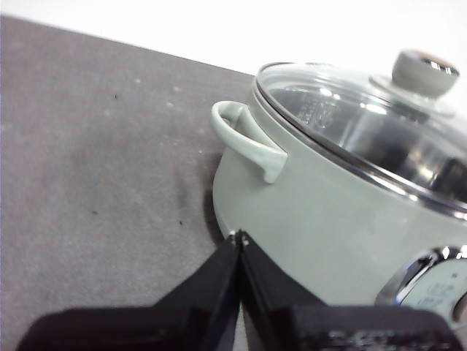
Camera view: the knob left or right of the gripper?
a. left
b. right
b
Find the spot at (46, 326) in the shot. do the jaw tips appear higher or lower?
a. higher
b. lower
a
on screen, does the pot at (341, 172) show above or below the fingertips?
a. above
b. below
a
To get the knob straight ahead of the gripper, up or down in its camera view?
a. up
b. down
a
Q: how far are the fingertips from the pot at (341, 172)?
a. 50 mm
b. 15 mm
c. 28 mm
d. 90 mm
d
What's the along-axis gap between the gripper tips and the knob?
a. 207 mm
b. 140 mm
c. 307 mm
b
